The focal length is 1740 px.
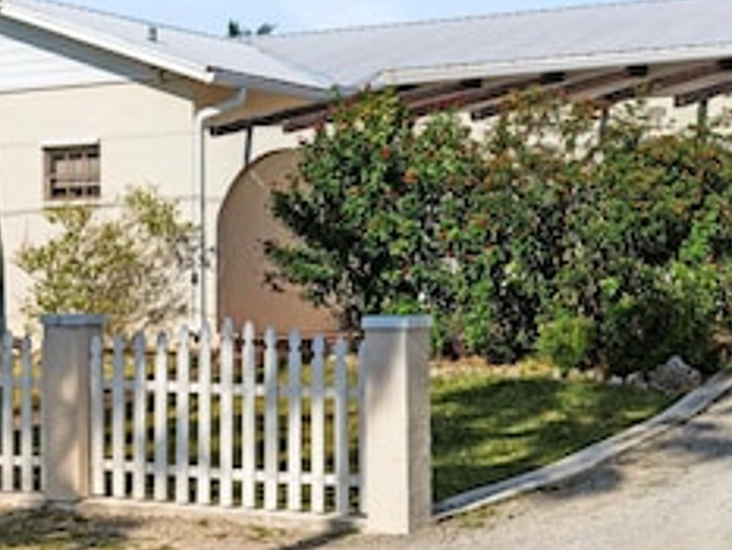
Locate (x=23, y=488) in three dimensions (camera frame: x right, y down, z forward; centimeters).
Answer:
(-235, 146, 1236)

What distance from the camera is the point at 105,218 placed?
21.0m

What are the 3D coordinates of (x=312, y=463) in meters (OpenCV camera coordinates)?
(-0.34, 1.20, 11.36)

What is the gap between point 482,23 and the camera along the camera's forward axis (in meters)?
23.8

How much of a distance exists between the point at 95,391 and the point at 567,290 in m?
5.56

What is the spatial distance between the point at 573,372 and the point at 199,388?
5.39 meters

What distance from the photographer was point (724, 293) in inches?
609

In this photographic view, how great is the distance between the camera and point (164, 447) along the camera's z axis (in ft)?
38.2

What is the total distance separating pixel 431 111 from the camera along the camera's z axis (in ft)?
58.7

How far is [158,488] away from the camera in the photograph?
11736 mm

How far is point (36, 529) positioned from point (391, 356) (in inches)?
104

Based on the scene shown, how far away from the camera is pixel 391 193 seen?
17.2 m

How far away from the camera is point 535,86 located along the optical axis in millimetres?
17774

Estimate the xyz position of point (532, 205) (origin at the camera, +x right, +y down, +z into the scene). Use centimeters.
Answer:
(156, -65, 1623)

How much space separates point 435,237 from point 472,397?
2.31m

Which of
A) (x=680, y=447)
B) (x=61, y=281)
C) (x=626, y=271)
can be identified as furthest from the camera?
(x=61, y=281)

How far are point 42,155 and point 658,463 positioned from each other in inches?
457

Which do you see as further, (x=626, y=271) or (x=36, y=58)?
(x=36, y=58)

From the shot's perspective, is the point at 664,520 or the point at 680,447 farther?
the point at 680,447

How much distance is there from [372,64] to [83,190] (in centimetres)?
392

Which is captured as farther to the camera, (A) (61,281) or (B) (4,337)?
(A) (61,281)

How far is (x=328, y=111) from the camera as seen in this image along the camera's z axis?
18.2 meters

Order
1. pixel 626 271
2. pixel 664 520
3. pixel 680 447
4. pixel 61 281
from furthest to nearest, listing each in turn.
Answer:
pixel 61 281
pixel 626 271
pixel 680 447
pixel 664 520
